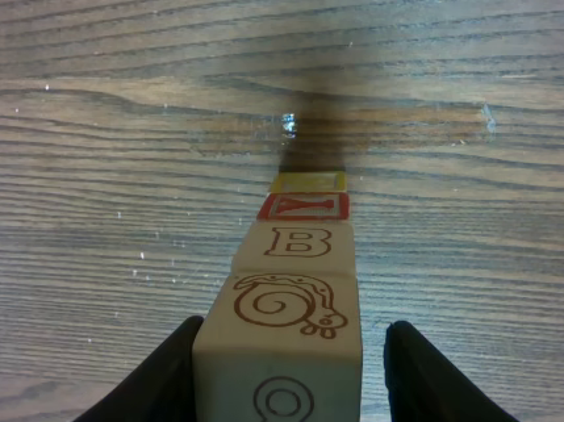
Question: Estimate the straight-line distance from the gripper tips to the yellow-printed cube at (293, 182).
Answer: 8.9 cm

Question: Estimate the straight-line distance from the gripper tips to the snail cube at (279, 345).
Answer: 2.1 cm

